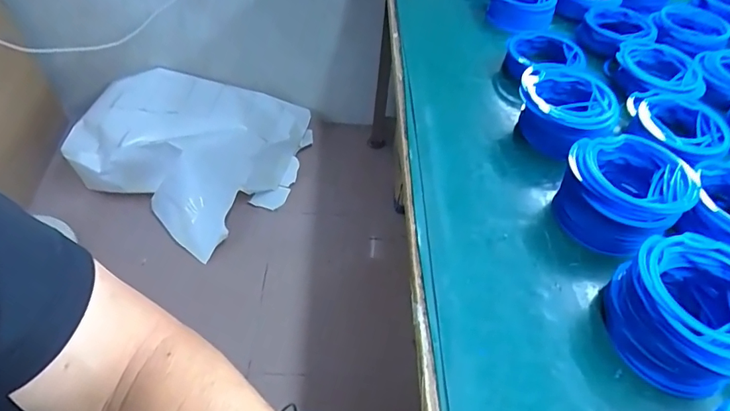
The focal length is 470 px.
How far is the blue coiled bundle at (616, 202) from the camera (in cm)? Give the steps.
Endpoints: (554, 195), (699, 194)
Real size ≈ 13.8 cm
Size in the image = sqrt((699 - 554)^2 + (195 - 194)^2) = 145 px
Depth = focal length * real size / size in the image = 470 * 13.8 / 145 = 44.7 cm
